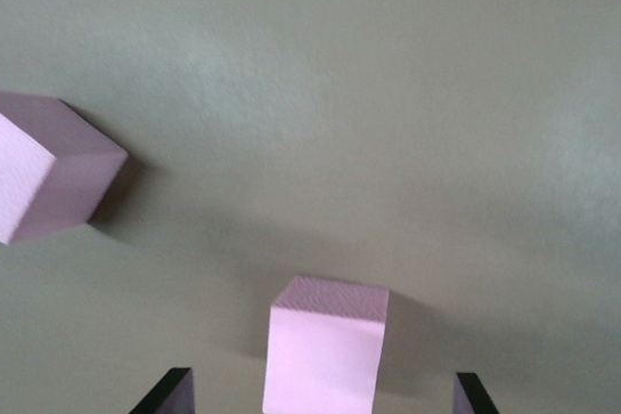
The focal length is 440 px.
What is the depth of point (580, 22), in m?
0.243
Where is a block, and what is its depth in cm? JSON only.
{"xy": [50, 165], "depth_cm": 22.7}
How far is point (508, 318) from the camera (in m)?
0.277
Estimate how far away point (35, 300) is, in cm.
31.1
